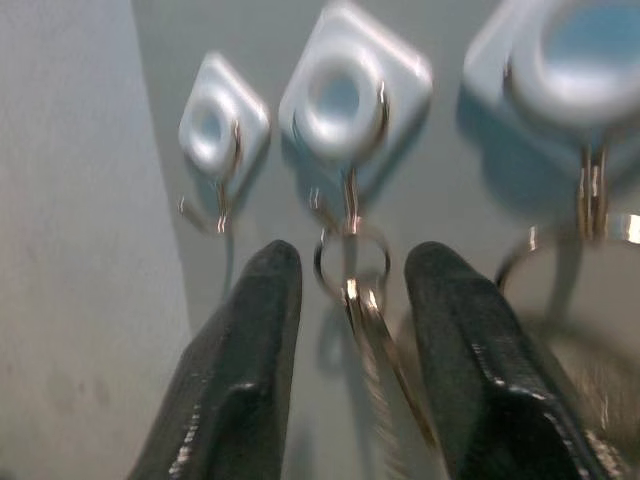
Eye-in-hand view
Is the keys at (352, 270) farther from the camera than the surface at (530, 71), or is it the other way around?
The keys at (352, 270).
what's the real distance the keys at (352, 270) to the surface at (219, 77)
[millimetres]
About 92 mm.
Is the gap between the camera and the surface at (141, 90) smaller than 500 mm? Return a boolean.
True
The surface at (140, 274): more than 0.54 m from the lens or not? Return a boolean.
False
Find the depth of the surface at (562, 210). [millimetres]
About 96 mm.
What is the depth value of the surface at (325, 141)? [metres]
About 0.128 m.
